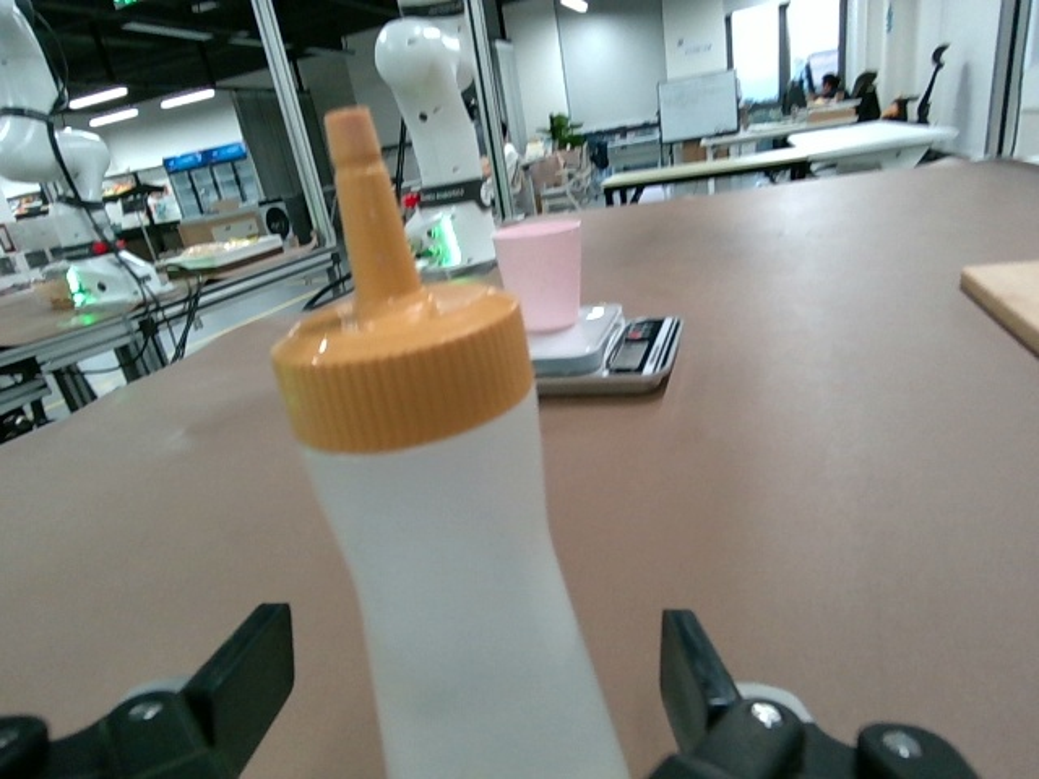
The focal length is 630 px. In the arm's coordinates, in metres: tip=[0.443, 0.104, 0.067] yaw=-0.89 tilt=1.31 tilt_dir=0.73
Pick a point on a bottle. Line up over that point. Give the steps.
Bottle: at (463, 568)
Where the gripper would land: (481, 620)
Gap right in the image ≈ 0.006 m, after correcting for the viewing angle (in raw pixels, the point is left of the landing spot)
Gap up in the image ≈ -0.028 m, after correcting for the viewing angle (in raw pixels, the point is above the landing spot)
Image right, in the arm's axes = (cos(yaw), sin(yaw)) = (cos(-0.89), sin(-0.89)) = (0.629, -0.777)
Image up, in the arm's axes = (-sin(yaw), cos(yaw)) = (0.777, 0.629)
Move = gap right × image right + gap up × image up = 0.006 × (0.629, -0.777) + (-0.028) × (0.777, 0.629) = (-0.018, -0.022) m
Target = tip + move = (0.443, 0.104) + (-0.018, -0.022) = (0.425, 0.082) m
Distance to move = √((-0.018)² + (-0.022)²) = 0.028 m
Lined up before moving (within 0.02 m)? 0.028 ≥ 0.02, so no
